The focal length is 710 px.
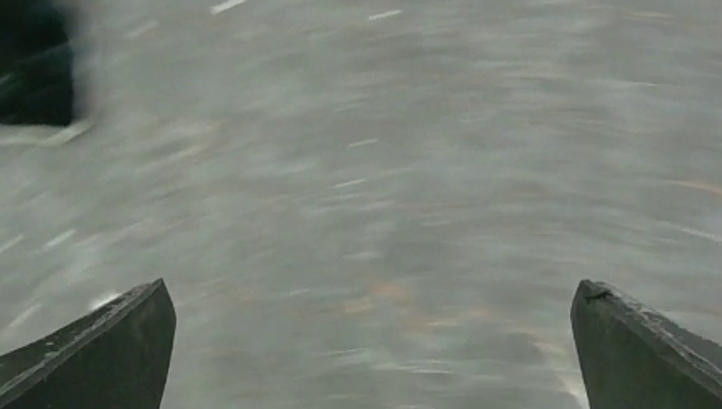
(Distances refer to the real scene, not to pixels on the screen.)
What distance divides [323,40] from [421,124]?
8.4 cm

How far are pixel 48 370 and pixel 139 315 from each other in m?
0.032

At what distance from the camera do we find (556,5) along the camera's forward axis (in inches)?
17.40

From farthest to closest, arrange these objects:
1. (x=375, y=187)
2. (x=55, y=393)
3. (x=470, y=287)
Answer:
(x=375, y=187) → (x=470, y=287) → (x=55, y=393)

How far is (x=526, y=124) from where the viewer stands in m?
0.396

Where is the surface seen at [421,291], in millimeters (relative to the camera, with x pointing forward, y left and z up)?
(347, -30, -42)

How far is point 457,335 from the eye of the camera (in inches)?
13.20

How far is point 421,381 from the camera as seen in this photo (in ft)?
1.064

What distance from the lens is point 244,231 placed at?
36.7cm

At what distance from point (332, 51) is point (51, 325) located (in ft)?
0.706

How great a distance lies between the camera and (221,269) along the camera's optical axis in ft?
1.168

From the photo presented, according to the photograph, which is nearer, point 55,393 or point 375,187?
point 55,393

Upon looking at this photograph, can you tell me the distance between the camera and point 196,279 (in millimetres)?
354

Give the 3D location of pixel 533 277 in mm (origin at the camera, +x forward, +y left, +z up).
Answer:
(349, -85, -36)

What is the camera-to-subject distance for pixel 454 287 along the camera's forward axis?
34.8cm

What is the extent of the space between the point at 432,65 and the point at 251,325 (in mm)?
187

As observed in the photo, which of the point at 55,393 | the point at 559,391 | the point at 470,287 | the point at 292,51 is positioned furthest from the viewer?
the point at 292,51

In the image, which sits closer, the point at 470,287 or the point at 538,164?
the point at 470,287

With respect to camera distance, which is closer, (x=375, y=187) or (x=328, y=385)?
(x=328, y=385)

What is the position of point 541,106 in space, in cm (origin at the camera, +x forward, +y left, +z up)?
(40.2, -10.3, 5.5)

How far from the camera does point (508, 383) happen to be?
32.3 centimetres

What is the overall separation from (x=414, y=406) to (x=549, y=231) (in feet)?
0.375

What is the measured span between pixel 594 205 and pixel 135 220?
0.781 ft
